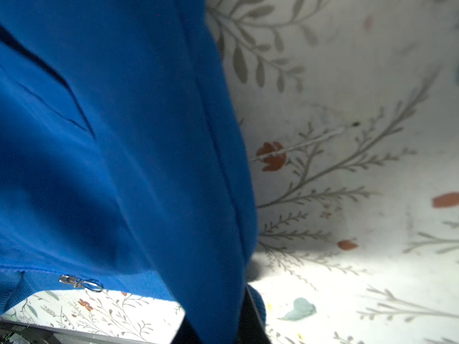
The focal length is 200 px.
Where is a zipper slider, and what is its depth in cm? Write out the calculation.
Position in the image: (93, 285)
Endpoints: (59, 278), (103, 287)
Apparent size = sqrt((103 - 59)^2 + (287 - 278)^2) = 45 px
Real size ≈ 3.5 cm
Depth = focal length * real size / apparent size = 200 * 3.5 / 45 = 15.6 cm
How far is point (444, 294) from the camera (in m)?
0.081
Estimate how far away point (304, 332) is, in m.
0.116
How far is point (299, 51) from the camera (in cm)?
6.3
